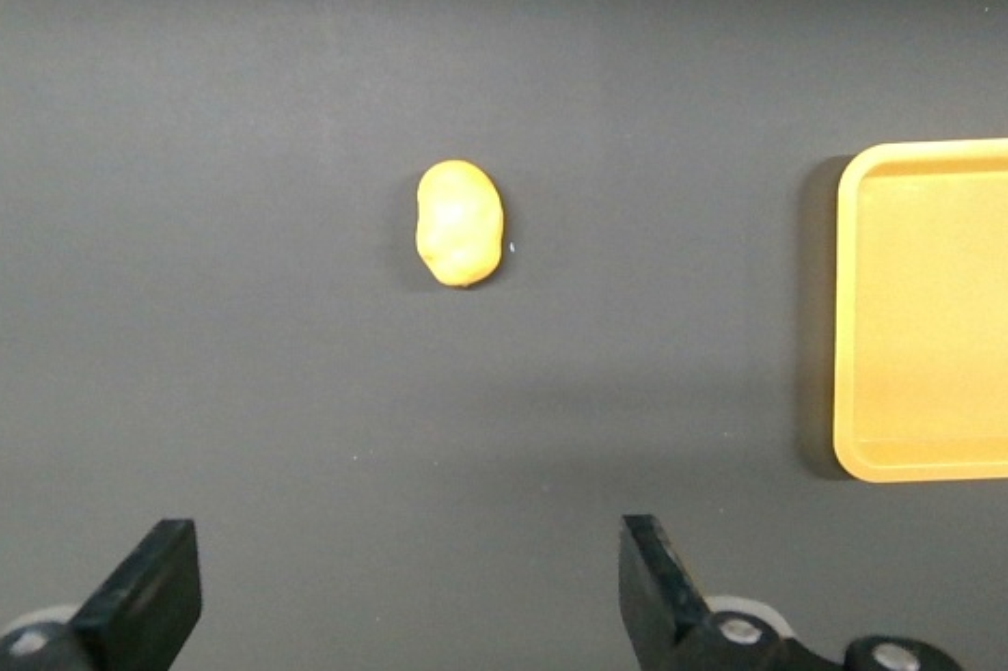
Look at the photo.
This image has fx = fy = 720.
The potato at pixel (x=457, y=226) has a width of 6.7 centimetres.
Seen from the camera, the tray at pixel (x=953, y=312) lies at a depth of 57.0 centimetres.
